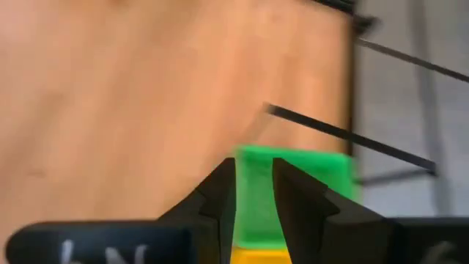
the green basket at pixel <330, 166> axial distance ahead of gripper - 21 cm.
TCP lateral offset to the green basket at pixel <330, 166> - Right: 13 cm.
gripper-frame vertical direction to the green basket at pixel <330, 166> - Down.
